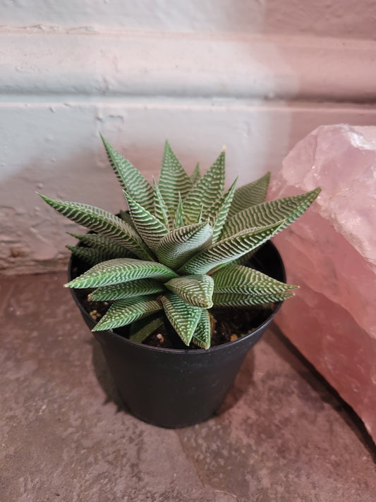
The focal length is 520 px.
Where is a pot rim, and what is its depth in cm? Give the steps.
Pixel: (184, 351)
Opposite edges: (87, 317), (275, 315)
Span in pixels = sqrt((275 - 87)**2 + (317 - 315)**2) = 188 px
Real span ~ 8.3 cm
Depth = focal length * real span / span in pixels = 520 * 8.3 / 188 = 23.0 cm
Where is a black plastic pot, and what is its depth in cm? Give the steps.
Pixel: (178, 371)
Opposite edges: (123, 398), (280, 305)
Span in pixels = sqrt((280 - 123)**2 + (398 - 305)**2) = 182 px
Real span ~ 8.9 cm
Depth = focal length * real span / span in pixels = 520 * 8.9 / 182 = 25.4 cm
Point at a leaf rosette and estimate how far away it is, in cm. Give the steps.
Pixel: (178, 248)
Opposite edges: (66, 286), (314, 199)
Span in pixels = sqrt((314 - 66)**2 + (286 - 199)**2) = 263 px
Real span ~ 11.5 cm
Depth = focal length * real span / span in pixels = 520 * 11.5 / 263 = 22.7 cm
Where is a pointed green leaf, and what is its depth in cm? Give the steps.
Pixel: (102, 224)
Opposite edges: (40, 195), (153, 257)
Span in pixels = sqrt((153 - 40)**2 + (257 - 195)**2) = 129 px
Real span ~ 5.5 cm
Depth = focal length * real span / span in pixels = 520 * 5.5 / 129 = 22.2 cm
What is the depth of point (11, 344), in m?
0.316
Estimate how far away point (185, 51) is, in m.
0.283
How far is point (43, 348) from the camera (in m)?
0.316
